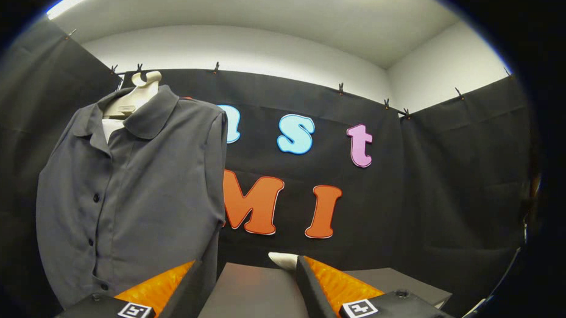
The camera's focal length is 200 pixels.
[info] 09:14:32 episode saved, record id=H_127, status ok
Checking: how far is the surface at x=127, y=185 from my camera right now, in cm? 25.5 cm
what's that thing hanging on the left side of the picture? a dark grey sleeveless shirt
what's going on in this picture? a dark sleeveless button-up shirt hangs on a pale hanger in front of black curtains with big colourful letters on them, and the tips of a gripper show at the bottom.
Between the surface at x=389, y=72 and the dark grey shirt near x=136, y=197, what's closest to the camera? the dark grey shirt near x=136, y=197
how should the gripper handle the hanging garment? pinch the fabric gently and avoid tugging on the buttons or pulling it off its hanger.
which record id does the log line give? H_127
